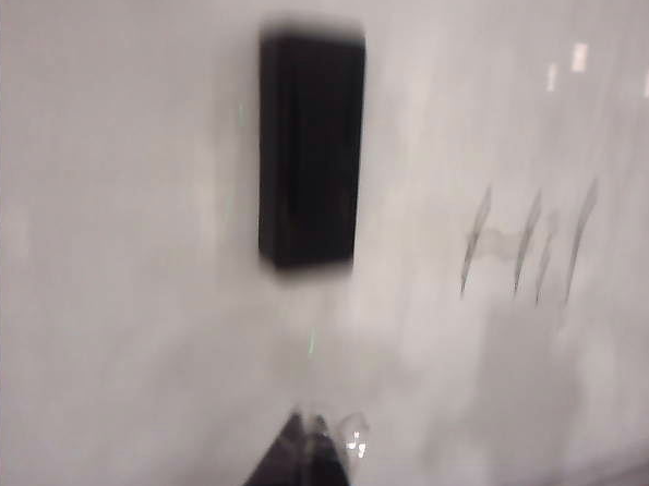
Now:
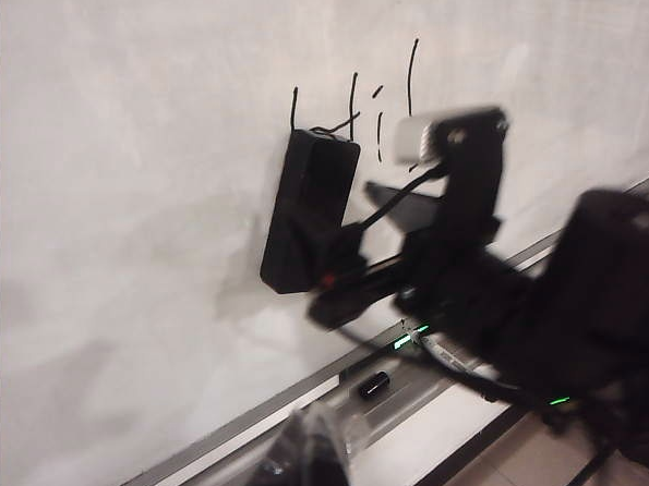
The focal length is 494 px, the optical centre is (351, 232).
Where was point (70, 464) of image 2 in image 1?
out of view
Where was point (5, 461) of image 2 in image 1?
out of view
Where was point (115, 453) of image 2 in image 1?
out of view
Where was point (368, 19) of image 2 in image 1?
[562, 148]
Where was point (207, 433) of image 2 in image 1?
out of view
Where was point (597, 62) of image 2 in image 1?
out of view
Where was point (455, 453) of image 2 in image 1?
out of view
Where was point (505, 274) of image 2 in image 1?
moved
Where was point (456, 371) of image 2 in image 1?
moved
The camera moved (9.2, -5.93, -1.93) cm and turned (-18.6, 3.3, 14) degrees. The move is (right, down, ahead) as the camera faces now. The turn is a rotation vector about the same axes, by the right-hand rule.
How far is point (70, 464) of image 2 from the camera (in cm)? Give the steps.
Same point in image 1: out of view, so can't triangulate
Depth by eye ≈ 36.1 cm
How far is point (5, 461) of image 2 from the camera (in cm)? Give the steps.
Same point in image 1: out of view, so can't triangulate
Depth by eye ≈ 32.8 cm
